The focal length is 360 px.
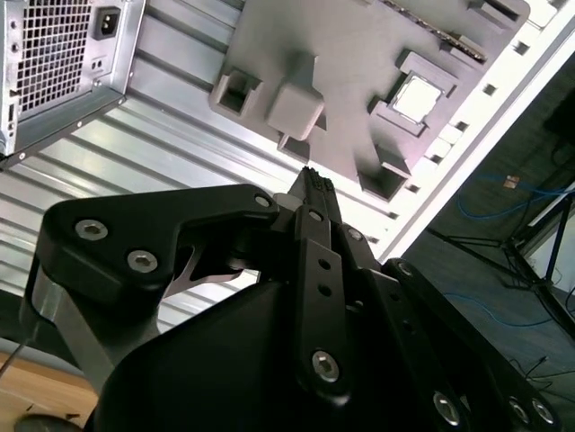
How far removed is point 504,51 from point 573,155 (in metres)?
1.211

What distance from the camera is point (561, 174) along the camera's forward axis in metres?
1.264

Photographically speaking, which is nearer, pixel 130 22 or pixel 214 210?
pixel 214 210

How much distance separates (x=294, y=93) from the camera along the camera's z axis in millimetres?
205

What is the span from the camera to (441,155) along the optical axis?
0.370m

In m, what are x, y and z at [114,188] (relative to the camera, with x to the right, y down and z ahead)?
(-0.205, -0.030, 0.421)

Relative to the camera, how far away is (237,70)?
33.2 cm

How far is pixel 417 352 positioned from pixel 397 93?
294 millimetres

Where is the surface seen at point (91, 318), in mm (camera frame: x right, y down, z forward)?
(-39, 21, 71)

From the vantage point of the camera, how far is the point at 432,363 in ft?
0.245

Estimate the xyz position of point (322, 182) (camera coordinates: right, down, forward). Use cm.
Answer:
(1.7, -1.4, 16.3)

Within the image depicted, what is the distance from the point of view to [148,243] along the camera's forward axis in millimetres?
79

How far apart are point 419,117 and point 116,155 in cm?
32.3

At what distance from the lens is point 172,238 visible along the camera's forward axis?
0.274ft

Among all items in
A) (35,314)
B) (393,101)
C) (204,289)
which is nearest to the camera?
(35,314)

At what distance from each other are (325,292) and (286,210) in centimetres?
4.8

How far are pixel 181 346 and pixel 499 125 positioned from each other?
1.260 ft

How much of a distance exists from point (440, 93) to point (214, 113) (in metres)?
0.218

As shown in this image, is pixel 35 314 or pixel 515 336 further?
pixel 515 336

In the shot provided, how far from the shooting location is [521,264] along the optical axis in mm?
1197

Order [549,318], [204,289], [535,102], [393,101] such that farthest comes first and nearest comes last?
[549,318] → [535,102] → [204,289] → [393,101]

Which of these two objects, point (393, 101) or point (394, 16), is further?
point (393, 101)

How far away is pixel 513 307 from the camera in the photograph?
1608 mm
